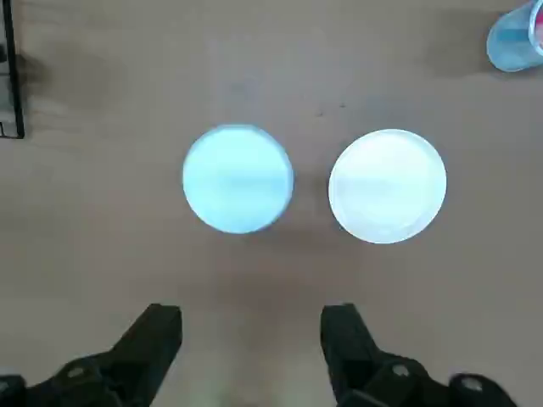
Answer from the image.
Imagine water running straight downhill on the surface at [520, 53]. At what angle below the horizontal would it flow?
approx. 88°
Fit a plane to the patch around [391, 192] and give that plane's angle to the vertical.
approx. 90°
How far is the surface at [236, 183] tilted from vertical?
approx. 90°
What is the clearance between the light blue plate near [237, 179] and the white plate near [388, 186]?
approx. 2.3 inches
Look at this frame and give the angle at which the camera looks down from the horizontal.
approx. 75°
